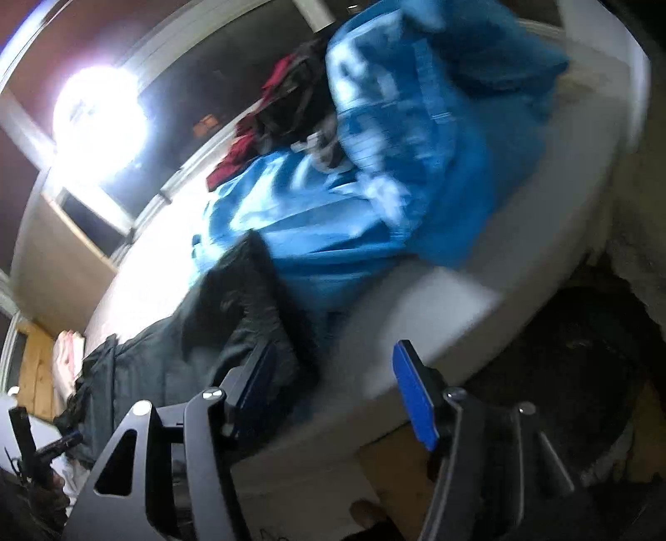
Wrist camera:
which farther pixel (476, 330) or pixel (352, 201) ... pixel (352, 201)
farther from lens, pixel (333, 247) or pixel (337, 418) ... pixel (333, 247)
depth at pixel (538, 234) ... 13.6 cm
